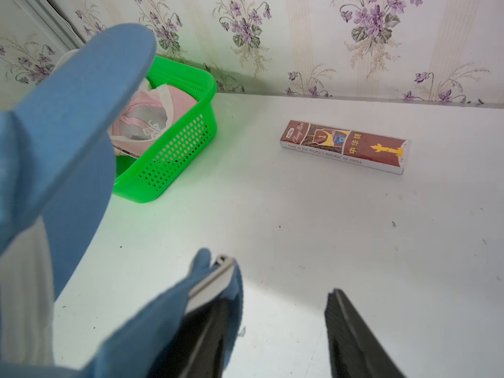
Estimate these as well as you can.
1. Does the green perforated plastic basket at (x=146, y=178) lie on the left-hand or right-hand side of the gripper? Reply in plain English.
Confirmed: left.
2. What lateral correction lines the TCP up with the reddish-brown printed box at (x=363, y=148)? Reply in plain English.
Approximately 13.3 cm right.
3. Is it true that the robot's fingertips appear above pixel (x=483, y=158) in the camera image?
No.
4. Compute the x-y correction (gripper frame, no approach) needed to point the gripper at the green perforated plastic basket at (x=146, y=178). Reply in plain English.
Go 19.9 cm left and 9.4 cm down.
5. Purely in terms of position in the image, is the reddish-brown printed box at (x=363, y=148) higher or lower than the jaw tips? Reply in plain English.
The reddish-brown printed box at (x=363, y=148) is higher in the image.
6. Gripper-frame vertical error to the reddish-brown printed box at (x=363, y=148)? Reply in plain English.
Go 4.9 cm down.
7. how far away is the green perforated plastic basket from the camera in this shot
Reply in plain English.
Around 37.1 cm.
